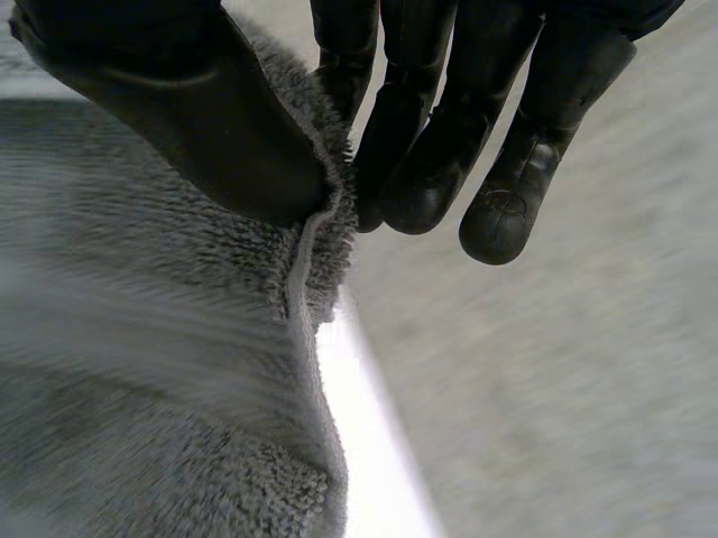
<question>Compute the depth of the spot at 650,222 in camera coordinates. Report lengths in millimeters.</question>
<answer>The spot at 650,222 appears at a camera distance of 506 millimeters.</answer>
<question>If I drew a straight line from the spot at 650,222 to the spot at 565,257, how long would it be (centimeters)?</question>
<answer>The direct distance between the spot at 650,222 and the spot at 565,257 works out to 9.7 centimeters.</answer>
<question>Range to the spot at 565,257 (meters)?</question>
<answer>The distance between the lens and the spot at 565,257 is 0.544 meters.</answer>
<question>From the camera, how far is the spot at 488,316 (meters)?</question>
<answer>The camera is separated from the spot at 488,316 by 0.584 meters.</answer>
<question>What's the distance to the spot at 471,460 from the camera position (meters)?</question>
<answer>The spot at 471,460 lies at roughly 0.590 meters from the camera.</answer>
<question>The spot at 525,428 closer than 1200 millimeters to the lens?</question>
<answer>Yes</answer>
